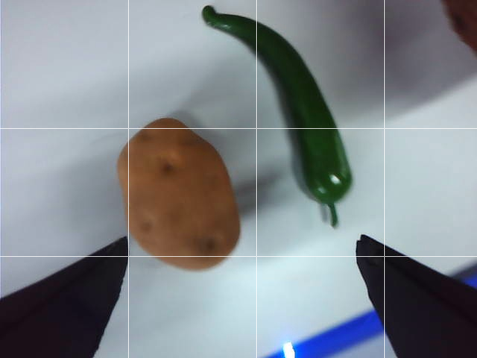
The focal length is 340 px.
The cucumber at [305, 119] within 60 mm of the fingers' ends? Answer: no
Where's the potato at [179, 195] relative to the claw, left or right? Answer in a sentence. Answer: Compared with the jaws, the potato at [179, 195] is off to the left.
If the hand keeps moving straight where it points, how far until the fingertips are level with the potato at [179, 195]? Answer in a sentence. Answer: Projected onto the approach axis, the distance from the fingertips to the potato at [179, 195] comes to 42 mm.
